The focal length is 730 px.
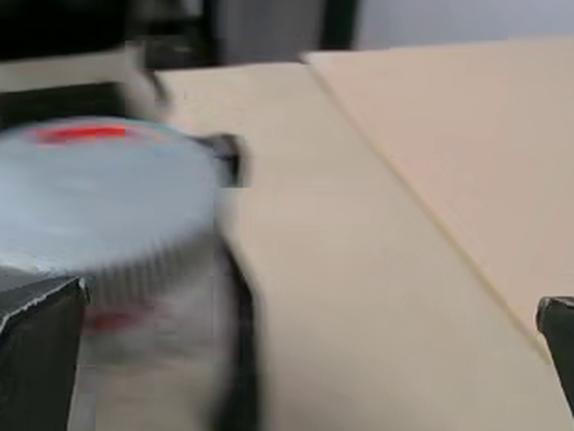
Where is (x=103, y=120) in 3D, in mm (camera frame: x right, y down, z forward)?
(-41, -21, 162)

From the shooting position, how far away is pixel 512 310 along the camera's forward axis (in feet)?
1.443

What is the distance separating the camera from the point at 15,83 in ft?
0.542

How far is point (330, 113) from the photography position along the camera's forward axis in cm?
64.1

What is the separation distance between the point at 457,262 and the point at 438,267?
0.049ft

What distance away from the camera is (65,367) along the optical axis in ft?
0.295

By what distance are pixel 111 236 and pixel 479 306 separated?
1.180 feet

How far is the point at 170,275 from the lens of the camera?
118 mm

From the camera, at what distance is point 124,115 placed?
0.181 m

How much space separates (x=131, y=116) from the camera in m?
0.182

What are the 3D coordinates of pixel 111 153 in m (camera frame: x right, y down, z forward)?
(-0.035, -0.012, 0.144)

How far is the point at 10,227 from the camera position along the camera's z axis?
0.116 metres

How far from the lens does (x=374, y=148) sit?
1.958 feet

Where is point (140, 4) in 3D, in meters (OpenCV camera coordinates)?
(-0.032, -0.046, 0.158)
